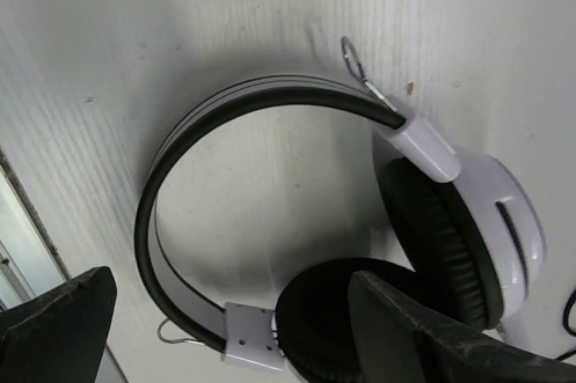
> In an image editor, if I drag the headphones horizontally until it overlaps the gripper, which direction, right or left, do I drag?
Left.
> Should a centred tool travel away from or towards the left side of the frame to grab the ear cup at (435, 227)?
Away from.
